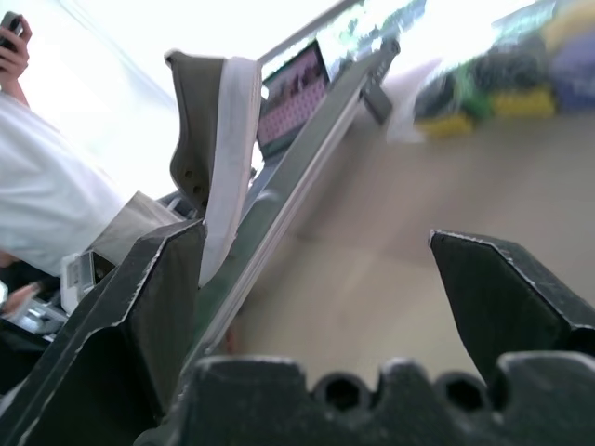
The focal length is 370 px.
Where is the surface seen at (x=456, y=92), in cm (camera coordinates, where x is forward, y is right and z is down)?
(39.7, 17.5, -14.0)

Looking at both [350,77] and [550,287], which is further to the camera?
[350,77]

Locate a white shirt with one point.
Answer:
(46, 191)

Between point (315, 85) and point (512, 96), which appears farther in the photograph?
point (315, 85)

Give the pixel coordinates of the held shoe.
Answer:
(219, 139)

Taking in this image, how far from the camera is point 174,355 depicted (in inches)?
2.83

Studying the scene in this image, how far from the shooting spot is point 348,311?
380mm

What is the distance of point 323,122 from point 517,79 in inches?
9.36

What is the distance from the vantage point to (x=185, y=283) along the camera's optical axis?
82 mm

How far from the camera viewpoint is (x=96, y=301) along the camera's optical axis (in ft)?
0.200

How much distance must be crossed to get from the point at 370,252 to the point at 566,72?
23.9cm

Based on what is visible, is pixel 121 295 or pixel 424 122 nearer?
pixel 121 295

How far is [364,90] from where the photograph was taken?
549 mm

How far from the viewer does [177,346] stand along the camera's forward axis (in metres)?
0.074

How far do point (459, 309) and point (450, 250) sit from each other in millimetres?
15

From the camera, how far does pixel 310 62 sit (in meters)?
0.913

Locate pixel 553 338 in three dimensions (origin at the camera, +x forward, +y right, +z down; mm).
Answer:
(60, 43, 19)

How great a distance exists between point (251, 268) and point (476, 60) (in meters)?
0.314

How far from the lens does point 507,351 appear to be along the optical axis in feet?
0.232
